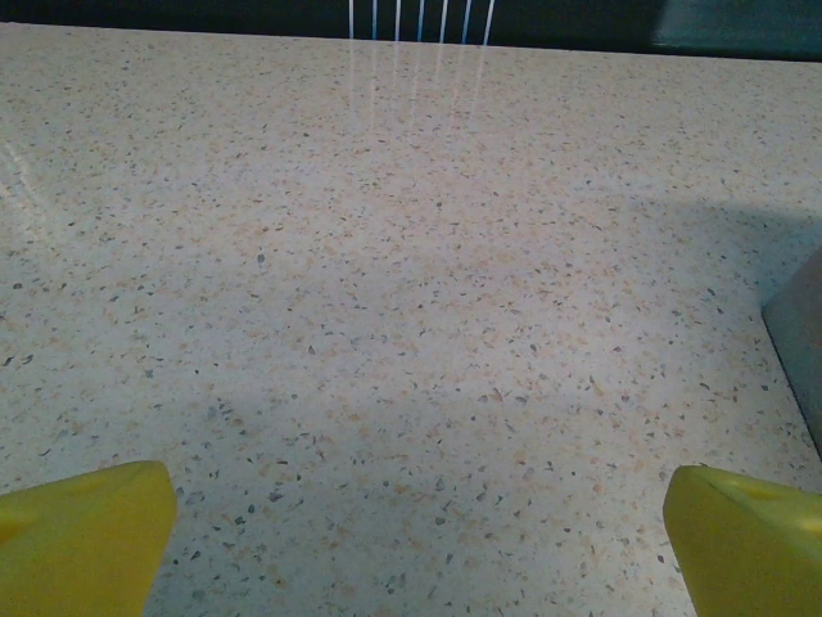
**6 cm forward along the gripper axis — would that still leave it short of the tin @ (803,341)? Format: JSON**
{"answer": true}

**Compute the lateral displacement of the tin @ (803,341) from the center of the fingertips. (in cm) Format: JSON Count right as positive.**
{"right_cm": 15.7}

